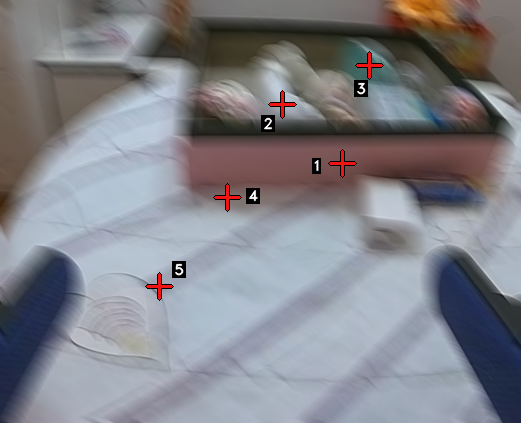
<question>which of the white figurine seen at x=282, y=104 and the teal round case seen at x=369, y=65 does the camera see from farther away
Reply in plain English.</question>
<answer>Of the white figurine seen at x=282, y=104 and the teal round case seen at x=369, y=65, the one sitting further away is the teal round case.</answer>
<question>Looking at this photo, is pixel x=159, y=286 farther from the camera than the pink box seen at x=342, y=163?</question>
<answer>no</answer>
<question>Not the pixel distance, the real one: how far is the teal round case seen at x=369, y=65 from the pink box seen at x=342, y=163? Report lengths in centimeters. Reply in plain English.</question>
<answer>The vector from the teal round case seen at x=369, y=65 to the pink box seen at x=342, y=163 has a length of 16.6 cm.</answer>
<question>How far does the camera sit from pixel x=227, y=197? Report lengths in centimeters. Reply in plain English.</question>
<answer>The distance between the lens and pixel x=227, y=197 is 33.9 cm.</answer>
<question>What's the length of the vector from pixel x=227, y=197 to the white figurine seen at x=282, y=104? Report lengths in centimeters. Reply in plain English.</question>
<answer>The Euclidean distance from pixel x=227, y=197 to the white figurine seen at x=282, y=104 measures 9.2 cm.</answer>
